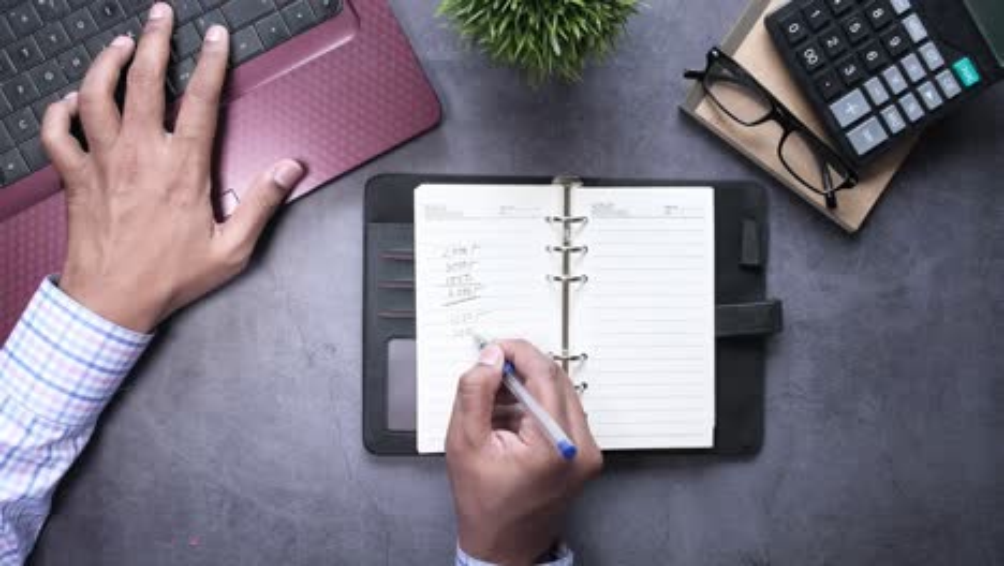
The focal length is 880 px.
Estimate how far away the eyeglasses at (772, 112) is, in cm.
70.8
